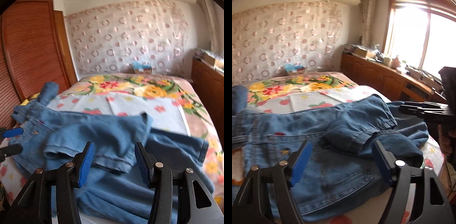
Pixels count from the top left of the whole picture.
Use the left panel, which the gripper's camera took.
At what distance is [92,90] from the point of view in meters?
1.11

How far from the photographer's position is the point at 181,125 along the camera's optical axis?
0.788 ft

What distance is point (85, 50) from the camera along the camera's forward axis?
6.253 feet

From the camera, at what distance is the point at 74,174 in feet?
0.21

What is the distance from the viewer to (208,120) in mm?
549

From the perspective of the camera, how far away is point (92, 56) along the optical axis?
1948 millimetres

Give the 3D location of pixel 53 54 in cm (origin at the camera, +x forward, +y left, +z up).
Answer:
(102.8, 68.1, 68.5)

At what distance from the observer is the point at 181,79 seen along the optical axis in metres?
1.16

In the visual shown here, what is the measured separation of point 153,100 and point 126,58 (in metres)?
1.76

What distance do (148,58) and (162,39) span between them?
44.6 cm

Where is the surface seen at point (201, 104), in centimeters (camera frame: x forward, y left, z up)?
(71.6, -76.9, 7.7)

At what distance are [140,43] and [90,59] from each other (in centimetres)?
101.0

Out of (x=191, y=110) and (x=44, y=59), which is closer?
(x=191, y=110)

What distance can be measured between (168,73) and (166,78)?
72.3 centimetres

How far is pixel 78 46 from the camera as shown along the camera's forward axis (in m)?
1.86

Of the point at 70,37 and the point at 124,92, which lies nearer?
the point at 124,92

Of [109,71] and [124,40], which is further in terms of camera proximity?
[109,71]
